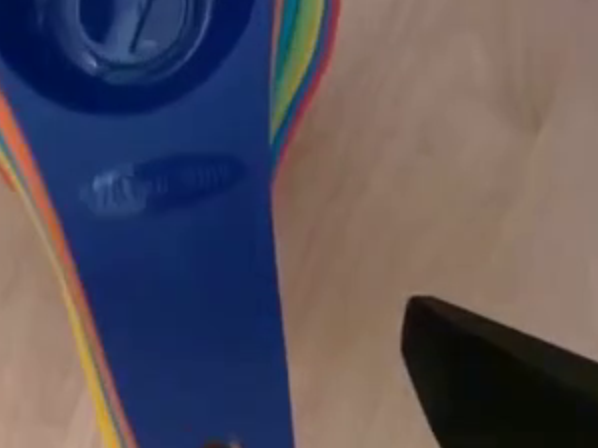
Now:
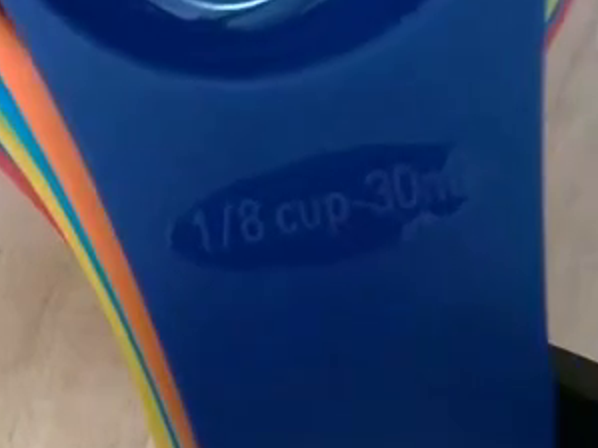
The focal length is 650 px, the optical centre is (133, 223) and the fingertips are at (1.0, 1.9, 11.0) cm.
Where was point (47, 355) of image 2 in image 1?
[19, 303]
